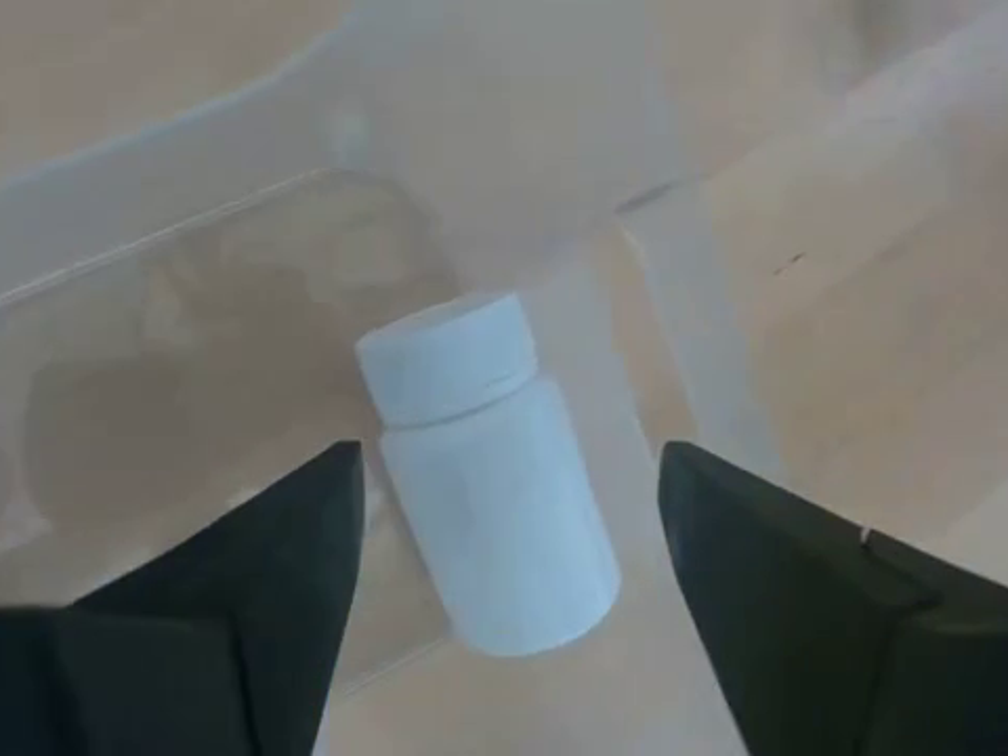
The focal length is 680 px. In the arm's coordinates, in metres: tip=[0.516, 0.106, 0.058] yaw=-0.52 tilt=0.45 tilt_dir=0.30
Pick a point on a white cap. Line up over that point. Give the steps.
White cap: at (450, 364)
Spot straight below the gripper: (477, 471)
Offset right in the picture ~ -0.006 m
Offset up in the picture ~ 0.020 m
Picture right, in the arm's axes = (cos(yaw), sin(yaw)) = (cos(-0.52), sin(-0.52)) = (0.868, -0.497)
Picture up, in the arm's axes = (-sin(yaw), cos(yaw)) = (0.497, 0.868)
Move = offset right * picture right + offset up * picture up = -0.006 * (0.868, -0.497) + 0.020 * (0.497, 0.868) = (0.005, 0.020) m
New position = tip + move = (0.516, 0.106) + (0.005, 0.020) = (0.521, 0.126) m
Distance to move = sqrt(0.005**2 + 0.020**2) = 0.021 m
Already lined up (within 0.02 m)? 0.021 >= 0.02, so no
